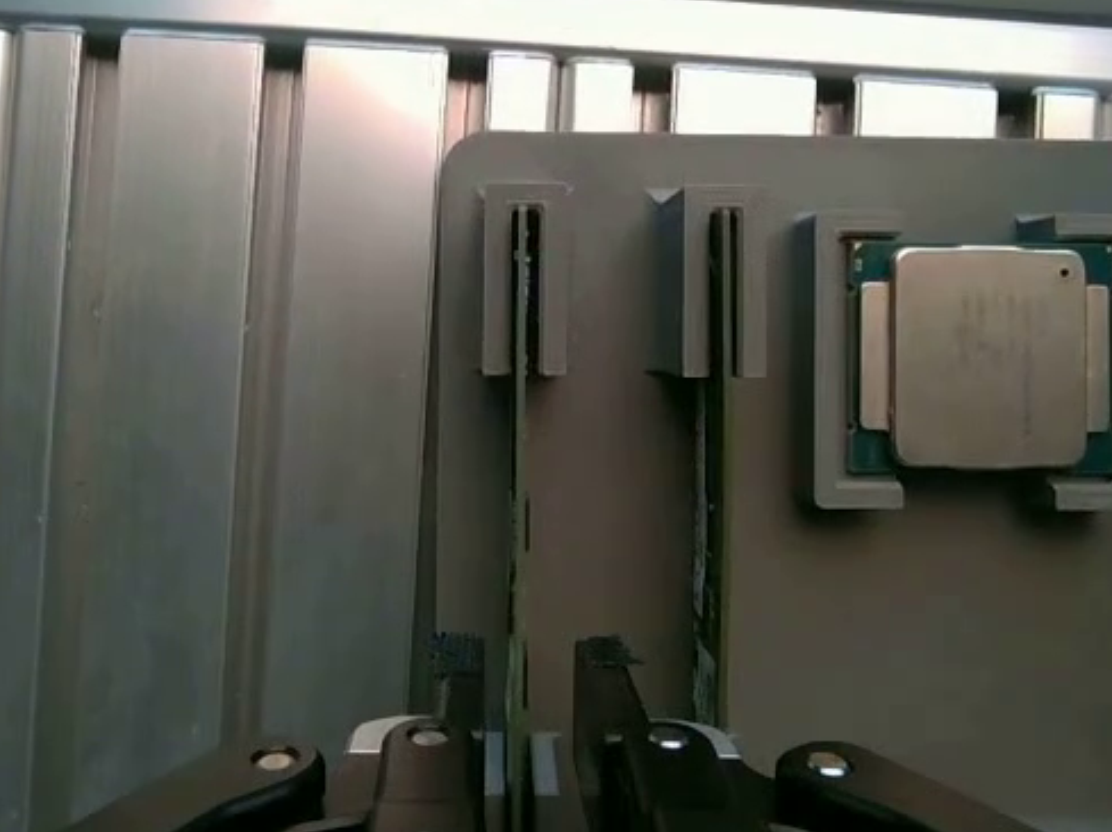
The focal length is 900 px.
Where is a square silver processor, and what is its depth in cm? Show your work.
Position in the image: (985, 396)
Endpoints: (988, 248), (988, 469)
Span in the image = 469 - 248 = 221 px
Physical span ≈ 4.2 cm
Distance from the camera = focal length × physical span / span in the image = 900 × 4.2 / 221 = 17.1 cm
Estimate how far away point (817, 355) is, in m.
0.175
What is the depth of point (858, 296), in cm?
17.3
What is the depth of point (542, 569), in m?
0.183
